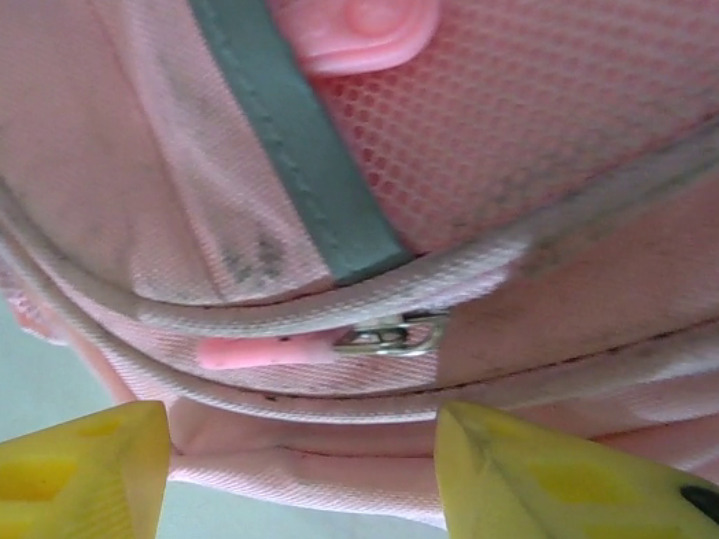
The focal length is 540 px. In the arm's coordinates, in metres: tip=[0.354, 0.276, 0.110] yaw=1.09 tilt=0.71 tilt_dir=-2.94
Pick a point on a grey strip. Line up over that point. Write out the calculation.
Grey strip: pixel (347, 228)
Where the gripper would land: (318, 420)
Error right in the picture ≈ 0.015 m
Error up in the picture ≈ 0.034 m
Picture right, in the arm's axes = (cos(yaw), sin(yaw)) = (cos(1.09), sin(1.09)) = (0.462, 0.887)
Picture up, in the arm's axes = (-sin(yaw), cos(yaw)) = (-0.887, 0.462)
Move = error right * picture right + error up * picture up = 0.015 * (0.462, 0.887) + 0.034 * (-0.887, 0.462) = (-0.023, 0.029) m
Goal = tip + move = (0.354, 0.276) + (-0.023, 0.029) = (0.331, 0.305) m
Length of the move = sqrt((-0.023)^2 + 0.029^2) = 0.037 m
Already lined up (within 0.02 m)? 0.037 >= 0.02, so no
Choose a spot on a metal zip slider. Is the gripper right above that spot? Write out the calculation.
Metal zip slider: pixel (409, 335)
Where the gripper would land: (318, 420)
Error right in the picture ≈ 0.019 m
Error up in the picture ≈ 0.018 m
Picture right, in the arm's axes = (cos(yaw), sin(yaw)) = (cos(1.09), sin(1.09)) = (0.462, 0.887)
Picture up, in the arm's axes = (-sin(yaw), cos(yaw)) = (-0.887, 0.462)
Move = error right * picture right + error up * picture up = 0.019 * (0.462, 0.887) + 0.018 * (-0.887, 0.462) = (-0.007, 0.025) m
Goal = tip + move = (0.354, 0.276) + (-0.007, 0.025) = (0.347, 0.301) m
Length of the move = sqrt((-0.007)^2 + 0.025^2) = 0.026 m
Lined up (within 0.02 m)? 0.026 >= 0.02, so no
